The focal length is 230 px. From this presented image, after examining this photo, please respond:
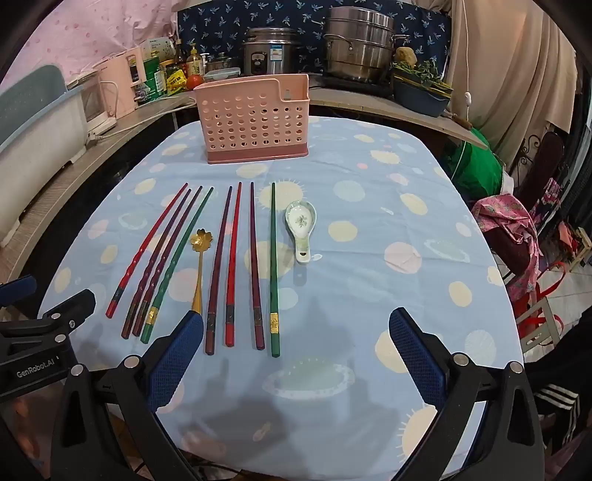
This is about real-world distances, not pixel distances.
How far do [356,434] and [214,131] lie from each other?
0.445 metres

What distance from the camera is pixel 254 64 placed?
0.701 m

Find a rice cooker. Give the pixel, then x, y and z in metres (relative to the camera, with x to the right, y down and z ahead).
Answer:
(272,52), at (-0.100, -0.784, 0.661)

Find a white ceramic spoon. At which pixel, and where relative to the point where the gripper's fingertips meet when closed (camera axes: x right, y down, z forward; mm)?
[302, 228], offset (4, -61, 145)

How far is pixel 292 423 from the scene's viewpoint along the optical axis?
0.471 ft

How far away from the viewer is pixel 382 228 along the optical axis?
27.7 centimetres

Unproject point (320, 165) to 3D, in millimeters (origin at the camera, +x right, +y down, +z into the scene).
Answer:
(38, -138, 365)

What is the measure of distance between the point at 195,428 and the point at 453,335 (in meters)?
0.260

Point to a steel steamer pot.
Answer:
(357, 44)

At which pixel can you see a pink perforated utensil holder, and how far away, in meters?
(254, 118), 0.323 meters

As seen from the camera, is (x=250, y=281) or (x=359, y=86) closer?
(x=250, y=281)

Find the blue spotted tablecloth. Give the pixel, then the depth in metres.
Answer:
(370, 229), 0.275 metres

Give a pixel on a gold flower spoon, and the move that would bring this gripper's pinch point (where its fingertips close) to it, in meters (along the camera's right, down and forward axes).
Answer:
(199,266), offset (-0.111, -0.016, 0.109)

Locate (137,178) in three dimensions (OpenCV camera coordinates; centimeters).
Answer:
(-32.2, -14.1, 36.2)

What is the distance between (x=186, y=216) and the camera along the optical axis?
289 mm

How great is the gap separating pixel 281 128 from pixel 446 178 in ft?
1.105

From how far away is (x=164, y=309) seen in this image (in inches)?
7.99

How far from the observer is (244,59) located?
70.9cm

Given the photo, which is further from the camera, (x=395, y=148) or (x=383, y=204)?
(x=395, y=148)

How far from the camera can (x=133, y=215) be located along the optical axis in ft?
0.962

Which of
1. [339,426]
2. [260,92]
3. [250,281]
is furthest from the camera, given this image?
[260,92]

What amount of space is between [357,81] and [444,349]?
918 millimetres

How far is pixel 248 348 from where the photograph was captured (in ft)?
0.607
